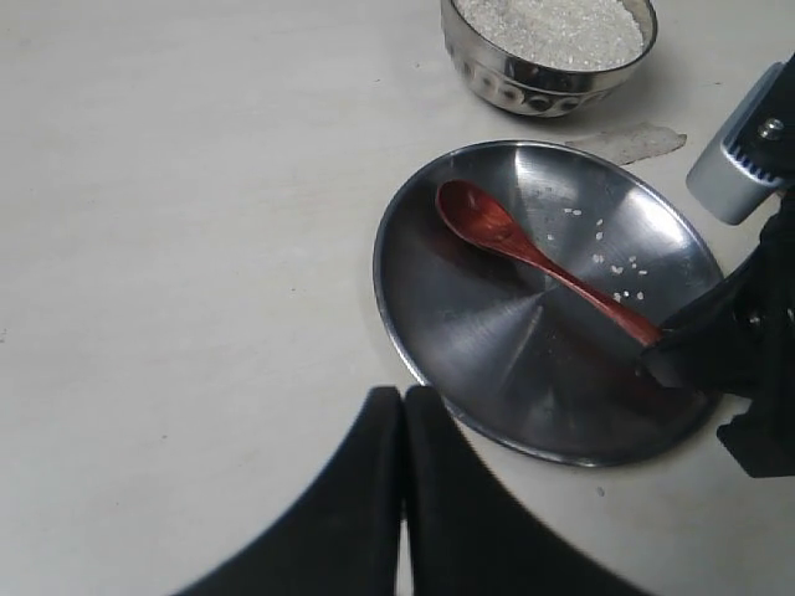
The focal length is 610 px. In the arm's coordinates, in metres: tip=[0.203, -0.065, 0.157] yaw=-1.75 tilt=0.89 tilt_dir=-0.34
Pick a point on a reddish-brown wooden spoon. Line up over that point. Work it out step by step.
Reddish-brown wooden spoon: at (534, 255)
Where the gripper would land: (322, 536)
Offset right in the picture: about 0.114 m
Offset up in the picture: about 0.152 m
Picture right, in the arm's axes = (cos(yaw), sin(yaw)) = (cos(-1.75), sin(-1.75)) = (-0.178, -0.984)
Picture up, in the arm's axes = (-sin(yaw), cos(yaw)) = (0.984, -0.178)
Move = offset right * picture right + offset up * picture up = 0.114 * (-0.178, -0.984) + 0.152 * (0.984, -0.178) = (0.129, -0.139) m
Target = tip + move = (0.203, -0.065) + (0.129, -0.139) = (0.332, -0.204) m
Length of the move = sqrt(0.129^2 + (-0.139)^2) = 0.190 m
Lined up to begin with (within 0.02 m)? 0.190 >= 0.02, so no
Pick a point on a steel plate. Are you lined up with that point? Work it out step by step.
Steel plate: at (458, 335)
Where the gripper would land: (322, 536)
Offset right in the picture: about 0.066 m
Offset up in the picture: about 0.099 m
Picture right, in the arm's axes = (cos(yaw), sin(yaw)) = (cos(-1.75), sin(-1.75)) = (-0.178, -0.984)
Picture up, in the arm's axes = (-sin(yaw), cos(yaw)) = (0.984, -0.178)
Move = offset right * picture right + offset up * picture up = 0.066 * (-0.178, -0.984) + 0.099 * (0.984, -0.178) = (0.086, -0.083) m
Target = tip + move = (0.203, -0.065) + (0.086, -0.083) = (0.289, -0.148) m
Length of the move = sqrt(0.086^2 + (-0.083)^2) = 0.120 m
Lined up (within 0.02 m)? 0.120 >= 0.02, so no
